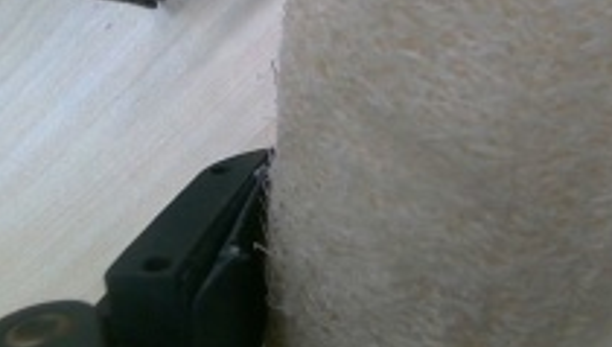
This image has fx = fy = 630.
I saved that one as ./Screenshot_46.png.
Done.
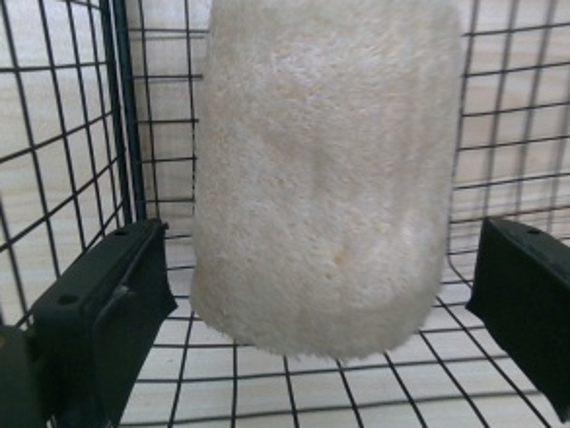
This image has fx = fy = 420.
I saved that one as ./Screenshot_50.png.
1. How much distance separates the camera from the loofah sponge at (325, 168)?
Relative to the camera, the loofah sponge at (325, 168) sits at a depth of 8.1 cm.
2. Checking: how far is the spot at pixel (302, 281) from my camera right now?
Relative to the camera, the spot at pixel (302, 281) sits at a depth of 8.5 cm.
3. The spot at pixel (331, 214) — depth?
Relative to the camera, the spot at pixel (331, 214) sits at a depth of 8.3 cm.
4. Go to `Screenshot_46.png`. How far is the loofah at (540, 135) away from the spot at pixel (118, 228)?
In the real scene, the loofah at (540, 135) and the spot at pixel (118, 228) are separated by 22.3 cm, point to point.
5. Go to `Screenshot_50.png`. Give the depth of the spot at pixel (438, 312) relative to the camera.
The spot at pixel (438, 312) is at a depth of 17.1 cm.
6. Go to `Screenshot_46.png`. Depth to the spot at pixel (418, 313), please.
The distance between the lens and the spot at pixel (418, 313) is 6.6 cm.
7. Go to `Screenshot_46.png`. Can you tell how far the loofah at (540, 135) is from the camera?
The loofah at (540, 135) sits 5.5 cm from the camera.
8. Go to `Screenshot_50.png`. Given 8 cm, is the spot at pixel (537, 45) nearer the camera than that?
Nope.
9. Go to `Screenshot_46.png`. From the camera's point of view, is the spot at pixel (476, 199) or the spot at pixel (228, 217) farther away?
Comparing how far the spot at pixel (228, 217) and the spot at pixel (476, 199) are from the camera, the farther is the spot at pixel (228, 217).
